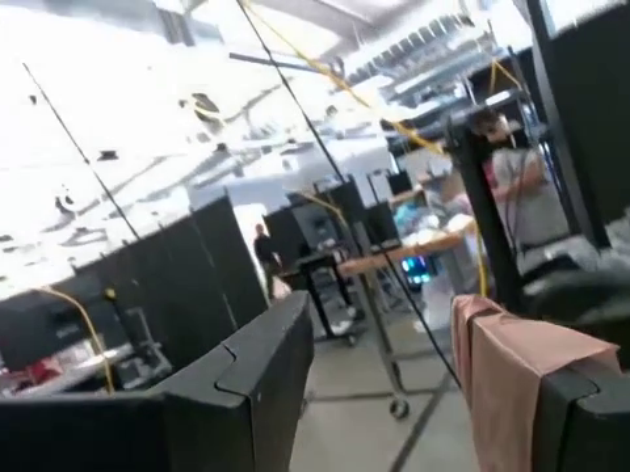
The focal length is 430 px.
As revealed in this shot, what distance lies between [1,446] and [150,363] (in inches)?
172.39

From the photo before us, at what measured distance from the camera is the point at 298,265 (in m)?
4.20

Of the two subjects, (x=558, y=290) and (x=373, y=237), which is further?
(x=373, y=237)

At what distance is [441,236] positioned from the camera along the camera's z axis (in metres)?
2.17

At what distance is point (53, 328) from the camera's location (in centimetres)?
234.7

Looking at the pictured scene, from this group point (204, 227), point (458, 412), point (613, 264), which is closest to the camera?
point (613, 264)

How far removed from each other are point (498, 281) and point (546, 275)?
9.5 cm

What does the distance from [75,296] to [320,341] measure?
103.25 inches

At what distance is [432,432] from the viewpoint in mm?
2292

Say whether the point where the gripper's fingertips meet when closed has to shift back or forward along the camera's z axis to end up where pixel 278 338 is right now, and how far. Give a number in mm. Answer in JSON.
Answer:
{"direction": "back", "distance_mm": 30}

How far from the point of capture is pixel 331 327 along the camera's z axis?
4426 mm

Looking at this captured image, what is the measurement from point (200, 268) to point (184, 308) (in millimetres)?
461

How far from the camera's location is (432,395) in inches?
105.04

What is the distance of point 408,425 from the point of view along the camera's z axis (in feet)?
8.02

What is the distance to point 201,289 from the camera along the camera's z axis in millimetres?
3715

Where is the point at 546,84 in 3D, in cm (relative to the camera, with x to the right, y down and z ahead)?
(37.2, -24.4, 65.3)

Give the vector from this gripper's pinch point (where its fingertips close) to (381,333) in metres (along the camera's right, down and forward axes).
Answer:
(0.385, 0.572, 2.436)

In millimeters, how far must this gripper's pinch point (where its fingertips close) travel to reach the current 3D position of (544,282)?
804

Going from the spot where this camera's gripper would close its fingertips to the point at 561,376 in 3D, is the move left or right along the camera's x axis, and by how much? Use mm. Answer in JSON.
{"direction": "right", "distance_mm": 19}

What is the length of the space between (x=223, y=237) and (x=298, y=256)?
95.4 cm

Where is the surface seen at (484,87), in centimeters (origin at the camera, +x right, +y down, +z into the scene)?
(226.3, -198.3, 549.0)

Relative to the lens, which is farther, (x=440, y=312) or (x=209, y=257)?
(x=209, y=257)

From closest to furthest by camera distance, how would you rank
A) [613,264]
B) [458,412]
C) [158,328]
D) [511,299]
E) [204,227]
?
[613,264] → [511,299] → [458,412] → [204,227] → [158,328]

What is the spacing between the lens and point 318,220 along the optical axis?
4113 millimetres

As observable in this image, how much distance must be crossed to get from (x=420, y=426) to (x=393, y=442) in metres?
0.18

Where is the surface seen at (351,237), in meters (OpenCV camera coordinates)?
(0.229, 0.013, 2.646)

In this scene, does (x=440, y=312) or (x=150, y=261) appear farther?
(x=150, y=261)
